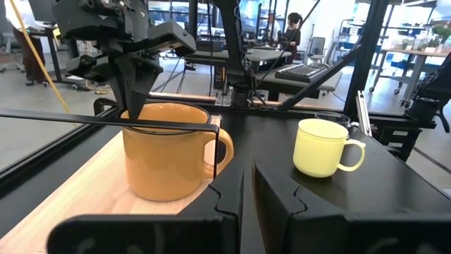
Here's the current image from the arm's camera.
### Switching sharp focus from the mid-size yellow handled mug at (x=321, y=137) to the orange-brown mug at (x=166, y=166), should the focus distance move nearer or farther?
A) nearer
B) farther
A

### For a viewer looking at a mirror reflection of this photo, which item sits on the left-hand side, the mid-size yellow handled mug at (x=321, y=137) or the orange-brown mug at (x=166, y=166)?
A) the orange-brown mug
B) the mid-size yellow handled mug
B

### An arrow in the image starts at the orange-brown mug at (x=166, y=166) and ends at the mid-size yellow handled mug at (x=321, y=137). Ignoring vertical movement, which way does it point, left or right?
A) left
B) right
B

